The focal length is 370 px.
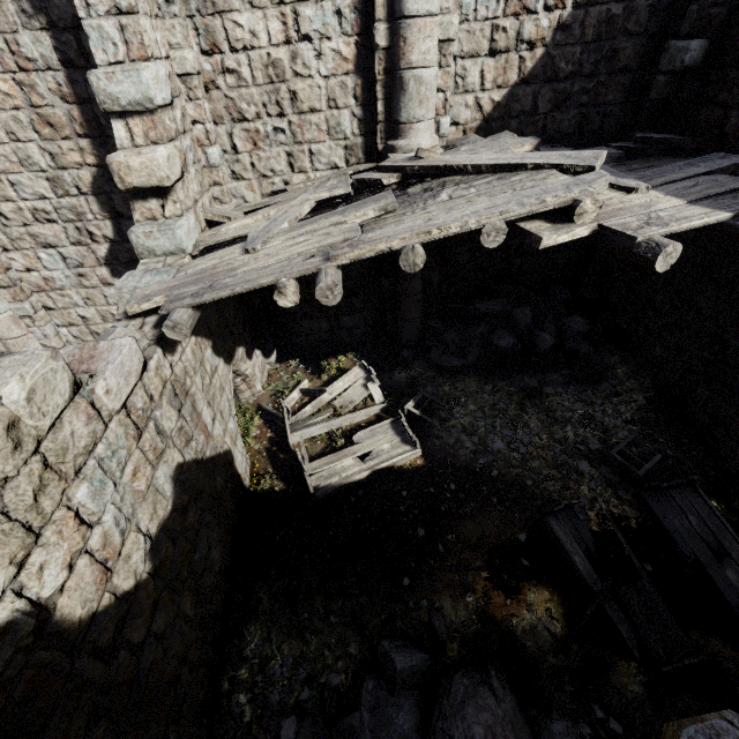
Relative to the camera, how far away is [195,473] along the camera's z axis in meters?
5.36

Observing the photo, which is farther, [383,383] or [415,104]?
[383,383]

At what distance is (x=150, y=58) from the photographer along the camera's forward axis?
5211 mm

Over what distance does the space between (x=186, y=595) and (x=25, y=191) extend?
315 inches

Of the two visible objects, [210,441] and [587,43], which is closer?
[210,441]

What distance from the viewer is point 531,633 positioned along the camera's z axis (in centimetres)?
520

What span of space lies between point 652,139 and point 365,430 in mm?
7105

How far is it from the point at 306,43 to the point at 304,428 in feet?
22.7

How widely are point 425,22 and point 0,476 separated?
761 centimetres

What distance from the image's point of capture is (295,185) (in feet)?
23.8

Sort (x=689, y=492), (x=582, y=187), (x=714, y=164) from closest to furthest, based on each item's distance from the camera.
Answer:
(x=582, y=187), (x=714, y=164), (x=689, y=492)

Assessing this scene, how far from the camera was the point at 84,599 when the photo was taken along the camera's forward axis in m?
3.11

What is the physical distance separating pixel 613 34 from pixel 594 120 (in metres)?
1.25

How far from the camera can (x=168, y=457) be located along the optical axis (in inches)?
184

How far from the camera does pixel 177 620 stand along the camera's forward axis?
4.45 metres

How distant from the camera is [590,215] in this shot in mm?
3938

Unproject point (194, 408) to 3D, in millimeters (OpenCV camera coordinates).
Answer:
(-2641, 584, 5578)

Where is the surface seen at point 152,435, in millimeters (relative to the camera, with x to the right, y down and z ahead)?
(-2584, 792, 4410)

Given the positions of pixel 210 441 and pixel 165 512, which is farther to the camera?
pixel 210 441

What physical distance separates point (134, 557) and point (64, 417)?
1684 millimetres

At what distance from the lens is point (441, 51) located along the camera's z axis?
6129 millimetres

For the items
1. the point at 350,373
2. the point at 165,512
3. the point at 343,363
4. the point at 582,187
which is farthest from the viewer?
the point at 343,363

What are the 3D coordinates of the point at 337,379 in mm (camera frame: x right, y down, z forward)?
(-788, 244, 9172)
